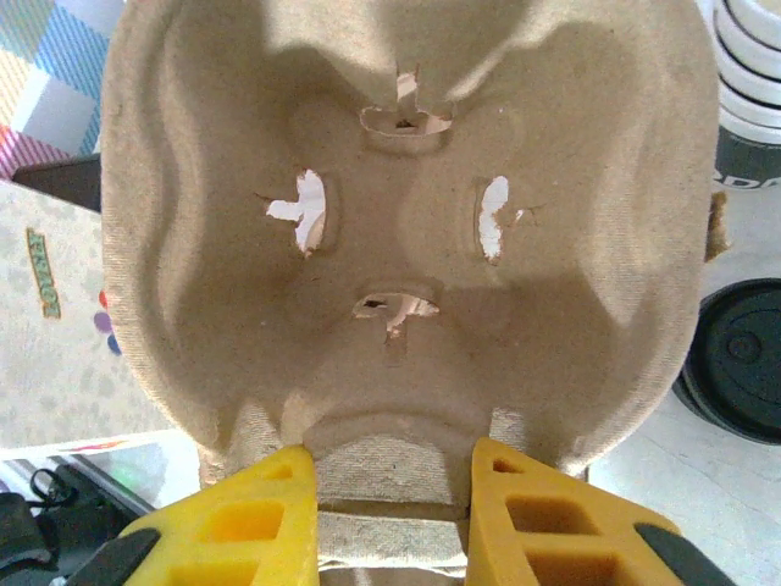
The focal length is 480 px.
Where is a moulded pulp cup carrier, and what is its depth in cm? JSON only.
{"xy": [403, 220], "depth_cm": 12.0}
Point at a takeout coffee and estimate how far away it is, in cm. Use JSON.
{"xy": [742, 360], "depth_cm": 25.1}
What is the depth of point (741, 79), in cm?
21.7
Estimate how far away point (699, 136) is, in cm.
7.9
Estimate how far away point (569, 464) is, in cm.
8.5
